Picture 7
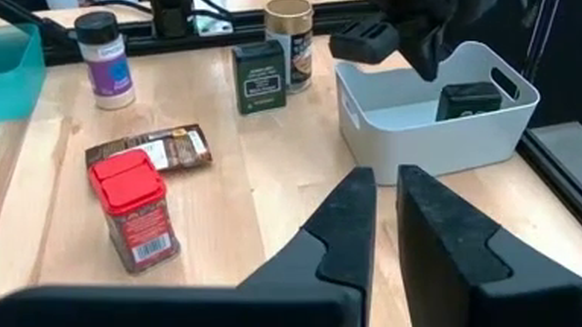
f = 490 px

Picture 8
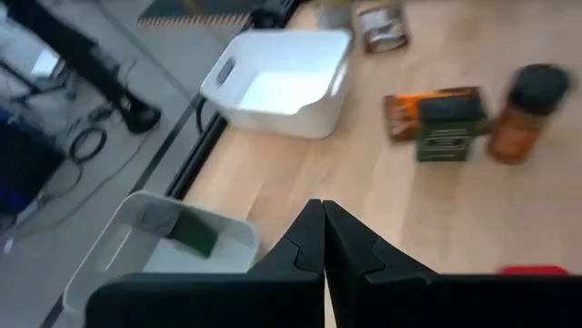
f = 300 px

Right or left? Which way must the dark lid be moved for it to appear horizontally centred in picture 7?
right

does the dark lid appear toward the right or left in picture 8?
right

